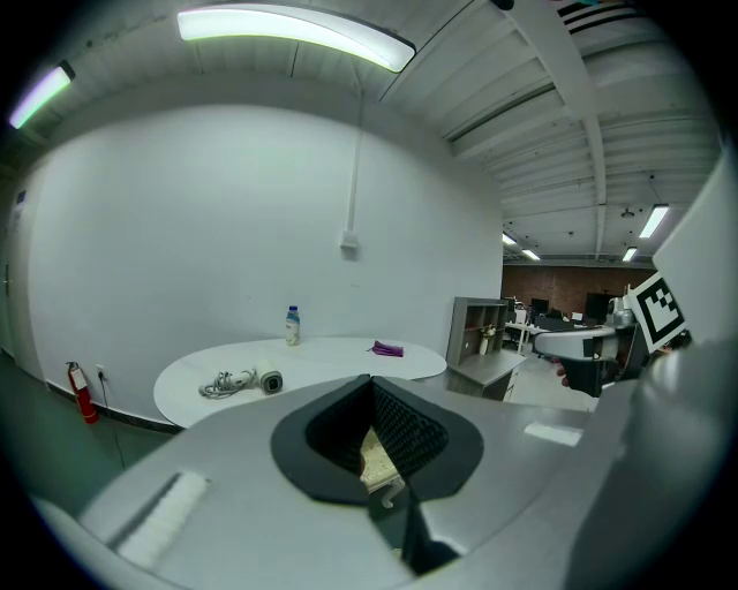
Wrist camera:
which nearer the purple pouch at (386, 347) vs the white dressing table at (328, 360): white dressing table
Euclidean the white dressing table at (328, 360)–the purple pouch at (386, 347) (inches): 12
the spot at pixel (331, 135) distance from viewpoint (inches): 37
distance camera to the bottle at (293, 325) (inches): 33
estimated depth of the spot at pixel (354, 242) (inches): 40
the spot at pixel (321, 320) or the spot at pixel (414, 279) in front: spot at pixel (321, 320)
